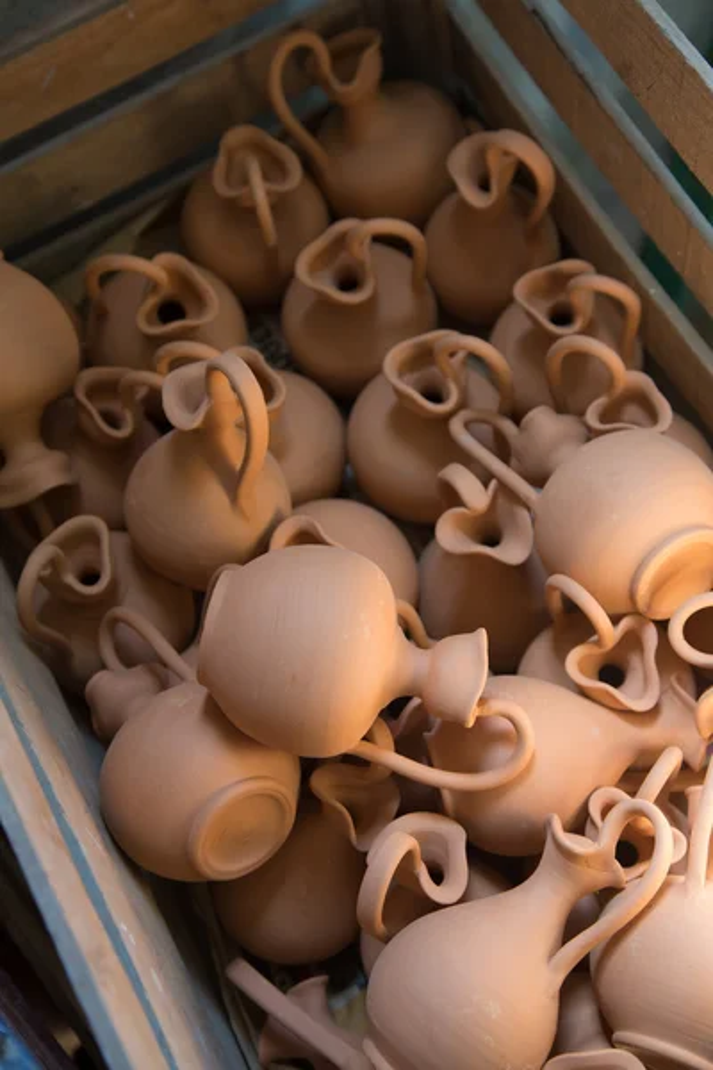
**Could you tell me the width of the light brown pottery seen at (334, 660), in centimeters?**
8.2 centimeters

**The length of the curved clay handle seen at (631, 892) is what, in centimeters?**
7.6 centimeters

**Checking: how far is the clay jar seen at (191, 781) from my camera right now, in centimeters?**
71.5 centimeters

